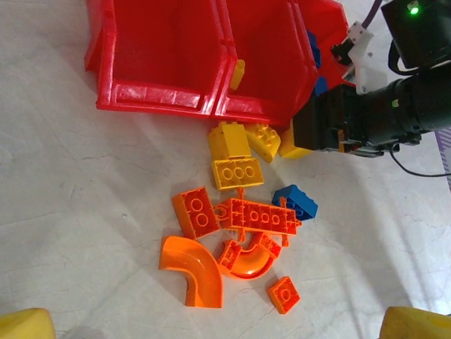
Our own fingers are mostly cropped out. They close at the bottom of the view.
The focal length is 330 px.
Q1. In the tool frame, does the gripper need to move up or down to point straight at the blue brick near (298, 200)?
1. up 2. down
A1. 2.

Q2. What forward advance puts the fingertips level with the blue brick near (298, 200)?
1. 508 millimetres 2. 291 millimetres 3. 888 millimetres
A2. 2.

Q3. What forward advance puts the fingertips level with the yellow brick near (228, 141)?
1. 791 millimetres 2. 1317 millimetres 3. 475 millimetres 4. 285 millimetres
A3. 4.

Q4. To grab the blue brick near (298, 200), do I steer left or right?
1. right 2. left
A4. 1.

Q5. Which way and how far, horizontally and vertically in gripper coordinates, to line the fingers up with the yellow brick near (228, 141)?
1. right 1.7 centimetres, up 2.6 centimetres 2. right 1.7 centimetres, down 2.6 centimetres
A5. 2.

